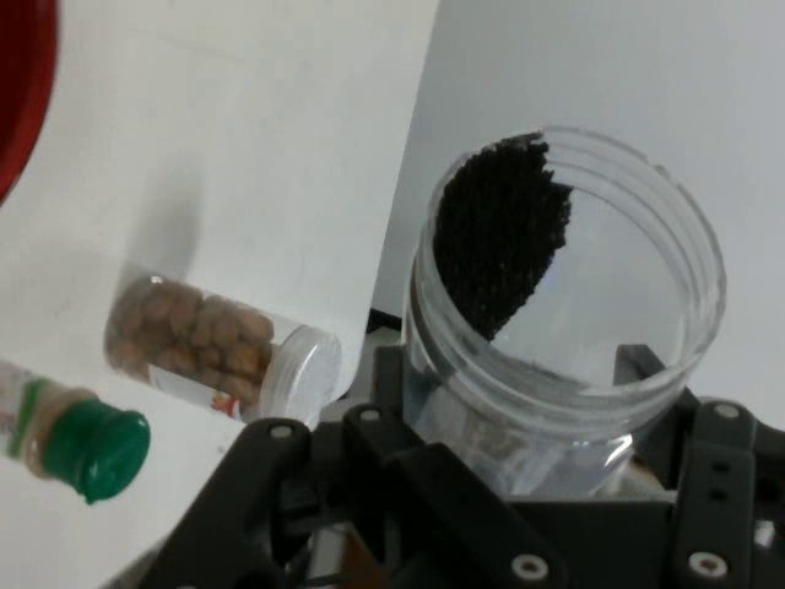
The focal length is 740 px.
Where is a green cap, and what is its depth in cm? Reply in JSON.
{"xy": [96, 448], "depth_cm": 27.9}
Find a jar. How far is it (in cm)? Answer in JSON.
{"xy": [205, 349], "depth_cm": 40.6}
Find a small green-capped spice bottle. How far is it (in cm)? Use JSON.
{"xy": [71, 438], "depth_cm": 28.2}
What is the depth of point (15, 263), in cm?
34.6
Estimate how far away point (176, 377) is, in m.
0.410
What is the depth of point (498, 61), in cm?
84.8
